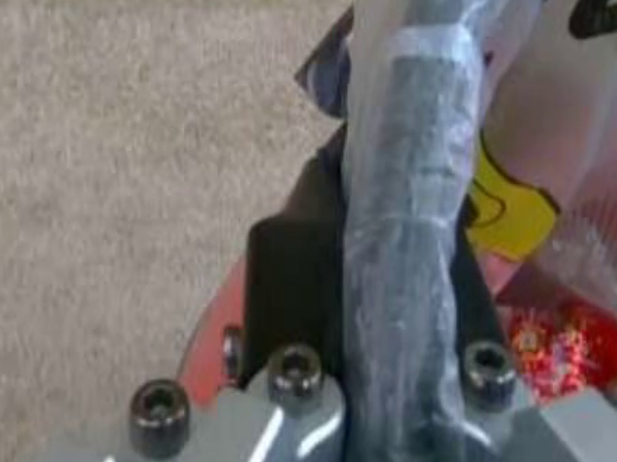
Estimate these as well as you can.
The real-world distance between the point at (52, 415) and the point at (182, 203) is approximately 14cm.
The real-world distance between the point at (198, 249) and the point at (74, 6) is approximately 18cm.
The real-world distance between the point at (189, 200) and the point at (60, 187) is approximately 9cm.
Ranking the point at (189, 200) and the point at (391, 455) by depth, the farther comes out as the point at (189, 200).
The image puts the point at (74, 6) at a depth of 52cm.
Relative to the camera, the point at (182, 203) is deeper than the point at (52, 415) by 7cm.
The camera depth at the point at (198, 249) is 47cm.
